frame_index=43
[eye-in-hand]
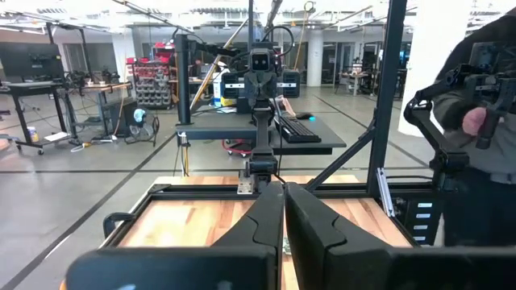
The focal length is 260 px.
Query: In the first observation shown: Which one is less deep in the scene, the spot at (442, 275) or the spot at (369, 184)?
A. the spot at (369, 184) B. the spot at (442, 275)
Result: B
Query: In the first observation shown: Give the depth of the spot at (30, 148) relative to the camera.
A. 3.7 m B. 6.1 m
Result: A
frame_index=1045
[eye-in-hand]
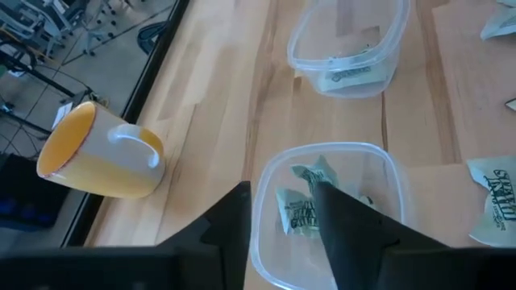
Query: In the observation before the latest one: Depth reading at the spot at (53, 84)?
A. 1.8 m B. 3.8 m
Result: B
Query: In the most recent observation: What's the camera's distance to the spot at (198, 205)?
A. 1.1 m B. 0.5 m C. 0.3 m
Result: C
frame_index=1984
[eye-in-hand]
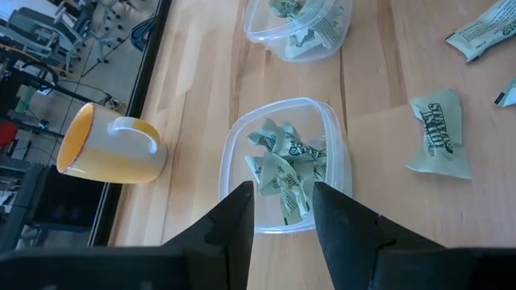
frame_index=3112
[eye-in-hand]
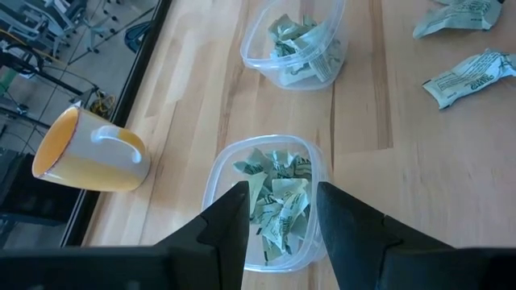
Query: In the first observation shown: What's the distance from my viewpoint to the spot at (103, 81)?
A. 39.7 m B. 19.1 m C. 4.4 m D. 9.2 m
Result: C
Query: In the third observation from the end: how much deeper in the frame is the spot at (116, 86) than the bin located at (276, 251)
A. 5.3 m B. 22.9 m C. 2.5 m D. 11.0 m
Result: C
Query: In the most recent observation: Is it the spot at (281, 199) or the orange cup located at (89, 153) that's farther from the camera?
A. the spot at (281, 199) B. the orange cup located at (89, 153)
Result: B
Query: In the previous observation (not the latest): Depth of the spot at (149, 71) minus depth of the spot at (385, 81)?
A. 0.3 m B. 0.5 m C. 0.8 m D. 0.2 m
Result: A
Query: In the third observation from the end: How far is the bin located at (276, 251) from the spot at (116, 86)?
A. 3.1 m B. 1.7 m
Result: A
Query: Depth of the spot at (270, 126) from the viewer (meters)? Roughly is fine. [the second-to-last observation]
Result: 0.2 m
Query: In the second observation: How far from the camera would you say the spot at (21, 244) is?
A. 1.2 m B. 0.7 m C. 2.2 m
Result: C
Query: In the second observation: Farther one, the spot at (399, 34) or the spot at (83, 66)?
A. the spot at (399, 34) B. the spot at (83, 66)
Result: B
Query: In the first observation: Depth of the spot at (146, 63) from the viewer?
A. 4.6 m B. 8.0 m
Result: A
